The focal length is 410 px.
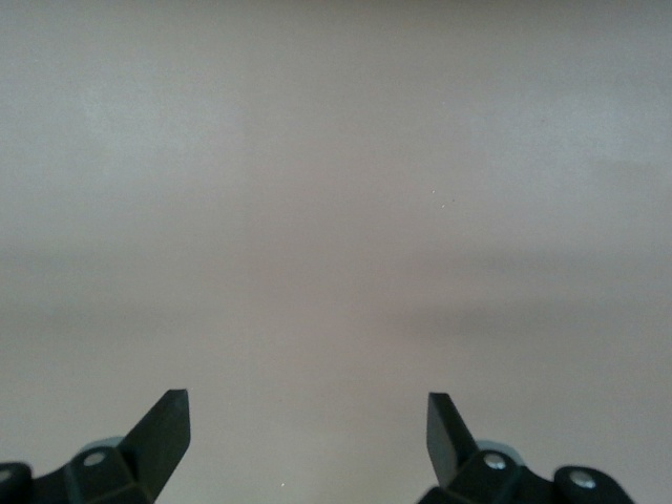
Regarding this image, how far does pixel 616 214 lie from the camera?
540 millimetres

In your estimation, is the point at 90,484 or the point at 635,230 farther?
the point at 635,230

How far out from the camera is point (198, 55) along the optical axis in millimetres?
497

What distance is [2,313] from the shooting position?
559 millimetres

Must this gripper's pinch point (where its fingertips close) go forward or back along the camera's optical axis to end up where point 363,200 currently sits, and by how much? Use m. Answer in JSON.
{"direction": "forward", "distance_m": 0.370}

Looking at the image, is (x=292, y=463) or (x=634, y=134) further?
(x=292, y=463)

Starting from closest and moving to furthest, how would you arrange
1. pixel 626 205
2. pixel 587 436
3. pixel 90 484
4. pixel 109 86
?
1. pixel 90 484
2. pixel 109 86
3. pixel 626 205
4. pixel 587 436

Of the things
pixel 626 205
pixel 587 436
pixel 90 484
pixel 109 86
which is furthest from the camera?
pixel 587 436

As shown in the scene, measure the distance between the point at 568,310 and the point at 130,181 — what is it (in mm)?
619

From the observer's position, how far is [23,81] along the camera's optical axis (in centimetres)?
50.1

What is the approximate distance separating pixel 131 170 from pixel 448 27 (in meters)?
0.438

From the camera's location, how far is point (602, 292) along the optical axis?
1.840 ft

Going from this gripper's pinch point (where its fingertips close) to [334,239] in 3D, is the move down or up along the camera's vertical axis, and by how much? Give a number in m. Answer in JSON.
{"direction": "up", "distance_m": 0.078}

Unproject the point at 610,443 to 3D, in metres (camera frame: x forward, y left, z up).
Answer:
(0.605, -0.409, -0.286)

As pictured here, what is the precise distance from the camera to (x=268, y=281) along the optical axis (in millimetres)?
554

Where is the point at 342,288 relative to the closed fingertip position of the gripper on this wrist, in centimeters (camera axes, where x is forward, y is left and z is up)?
(39.3, -1.7, 1.3)

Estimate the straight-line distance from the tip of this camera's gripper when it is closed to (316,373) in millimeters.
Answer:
432

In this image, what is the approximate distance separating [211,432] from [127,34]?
1.798 ft

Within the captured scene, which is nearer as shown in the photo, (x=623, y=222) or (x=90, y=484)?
(x=90, y=484)

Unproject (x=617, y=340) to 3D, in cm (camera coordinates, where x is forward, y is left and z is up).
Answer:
(57.5, -39.9, -12.4)

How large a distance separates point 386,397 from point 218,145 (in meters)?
0.419

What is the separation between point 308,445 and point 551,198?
49.1 centimetres

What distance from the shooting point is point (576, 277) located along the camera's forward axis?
55.6cm

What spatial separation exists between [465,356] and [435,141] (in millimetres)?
301

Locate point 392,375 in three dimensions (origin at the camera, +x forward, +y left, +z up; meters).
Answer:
(0.582, -0.077, -0.174)

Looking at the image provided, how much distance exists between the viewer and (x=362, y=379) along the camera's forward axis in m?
0.583

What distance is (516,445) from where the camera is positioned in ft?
1.984
